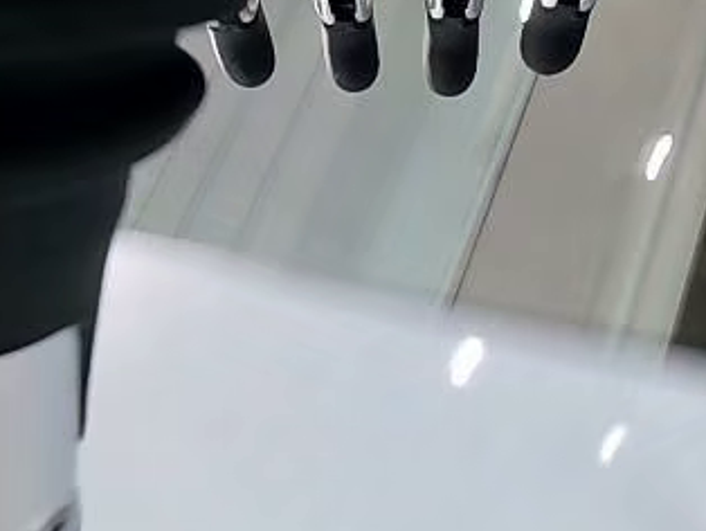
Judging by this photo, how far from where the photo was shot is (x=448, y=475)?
0.556 meters

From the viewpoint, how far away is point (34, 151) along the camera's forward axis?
59 millimetres

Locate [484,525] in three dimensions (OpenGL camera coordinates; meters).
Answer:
(0.096, -0.189, -0.517)

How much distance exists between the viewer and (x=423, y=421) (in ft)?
1.943

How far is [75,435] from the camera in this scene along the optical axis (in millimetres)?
83

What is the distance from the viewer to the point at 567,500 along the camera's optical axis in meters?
0.483

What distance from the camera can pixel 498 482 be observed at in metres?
0.524

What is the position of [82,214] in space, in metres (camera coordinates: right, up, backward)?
(-0.025, 0.005, -0.066)

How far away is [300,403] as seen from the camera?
68.6 cm

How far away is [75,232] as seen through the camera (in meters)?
0.067

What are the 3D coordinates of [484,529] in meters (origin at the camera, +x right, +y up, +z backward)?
(0.096, -0.191, -0.515)

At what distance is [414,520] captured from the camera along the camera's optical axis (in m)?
0.559
